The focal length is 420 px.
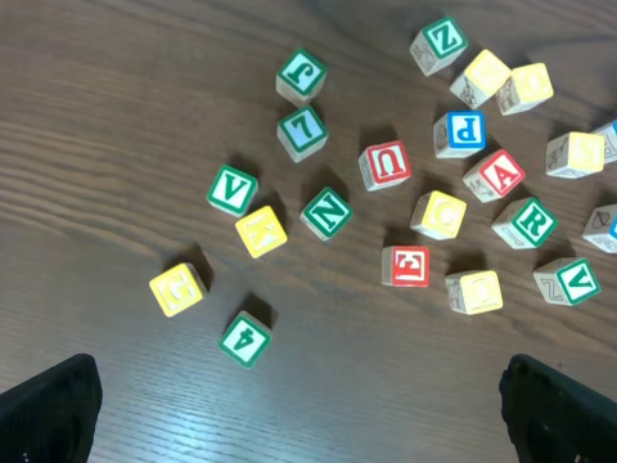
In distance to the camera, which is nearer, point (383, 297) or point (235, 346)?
point (235, 346)

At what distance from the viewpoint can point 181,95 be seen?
348 mm

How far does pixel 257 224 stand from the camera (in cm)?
31.4

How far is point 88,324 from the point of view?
0.33 m

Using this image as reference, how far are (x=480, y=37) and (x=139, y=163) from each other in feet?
1.04

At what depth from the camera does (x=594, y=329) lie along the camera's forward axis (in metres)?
0.36

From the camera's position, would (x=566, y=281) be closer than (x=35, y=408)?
No

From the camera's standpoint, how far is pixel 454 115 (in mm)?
336

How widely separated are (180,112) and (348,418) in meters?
0.29

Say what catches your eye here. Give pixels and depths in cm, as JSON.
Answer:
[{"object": "yellow cube", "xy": [178, 288], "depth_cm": 30.4}]

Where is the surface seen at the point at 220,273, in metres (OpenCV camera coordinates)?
(-0.072, 0.034, 0.338)

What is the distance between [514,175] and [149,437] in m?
0.35

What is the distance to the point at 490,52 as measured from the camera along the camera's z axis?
1.234 ft

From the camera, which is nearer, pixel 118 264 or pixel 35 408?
pixel 35 408

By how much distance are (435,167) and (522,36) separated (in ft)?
0.49

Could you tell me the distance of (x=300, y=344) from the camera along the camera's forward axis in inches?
13.35

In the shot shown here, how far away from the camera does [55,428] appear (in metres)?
0.08

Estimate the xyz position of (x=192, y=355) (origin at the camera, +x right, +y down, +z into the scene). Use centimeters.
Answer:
(-9.3, 9.9, 33.1)
